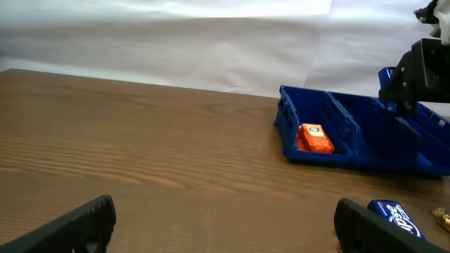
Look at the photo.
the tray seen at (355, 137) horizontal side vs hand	Right
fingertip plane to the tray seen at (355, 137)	0.253 m
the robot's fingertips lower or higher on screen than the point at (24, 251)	Higher
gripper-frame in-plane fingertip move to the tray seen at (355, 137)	Right by 0.196 m and down by 0.099 m
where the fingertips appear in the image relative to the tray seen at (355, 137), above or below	Below
